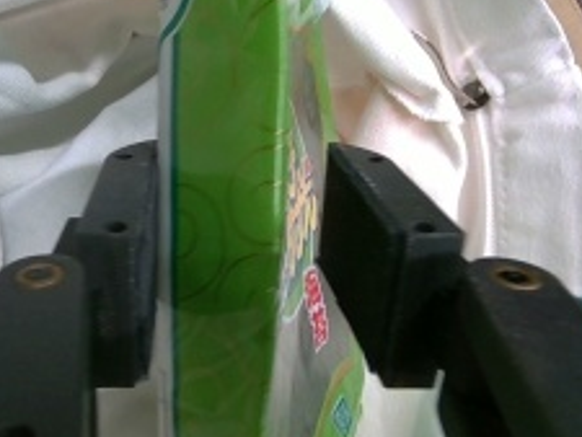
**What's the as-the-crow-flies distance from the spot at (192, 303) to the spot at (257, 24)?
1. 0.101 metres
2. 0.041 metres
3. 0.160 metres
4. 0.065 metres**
2. 0.041 metres

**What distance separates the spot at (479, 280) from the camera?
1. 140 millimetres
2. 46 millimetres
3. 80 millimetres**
3. 80 millimetres

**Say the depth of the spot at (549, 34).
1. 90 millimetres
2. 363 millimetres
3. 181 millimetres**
3. 181 millimetres

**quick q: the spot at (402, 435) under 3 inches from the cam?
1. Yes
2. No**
2. No

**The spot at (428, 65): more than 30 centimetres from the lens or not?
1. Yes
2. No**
2. No

